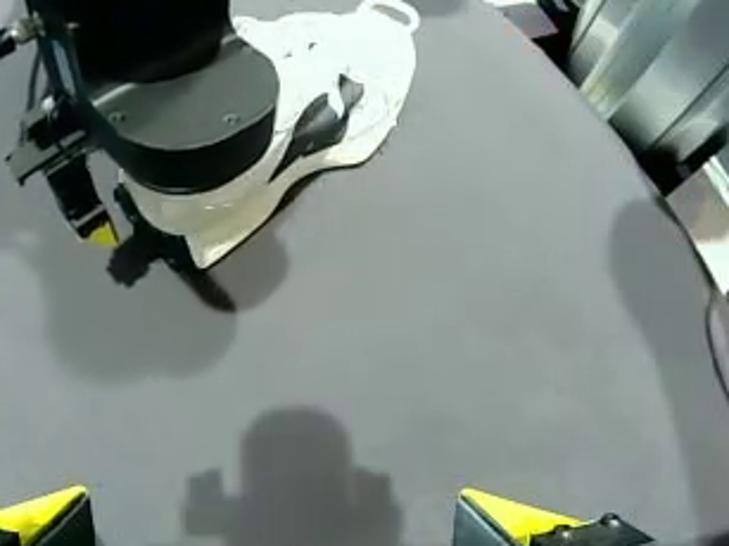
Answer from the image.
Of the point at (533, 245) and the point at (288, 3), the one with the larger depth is the point at (288, 3).
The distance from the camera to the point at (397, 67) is 42.0 cm.
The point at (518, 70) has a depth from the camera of 50.3 cm.
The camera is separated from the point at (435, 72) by 47.1 cm.
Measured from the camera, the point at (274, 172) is 33.1 cm away.
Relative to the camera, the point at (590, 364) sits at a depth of 37.9 cm.
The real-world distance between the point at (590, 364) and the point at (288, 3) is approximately 45.3 cm.
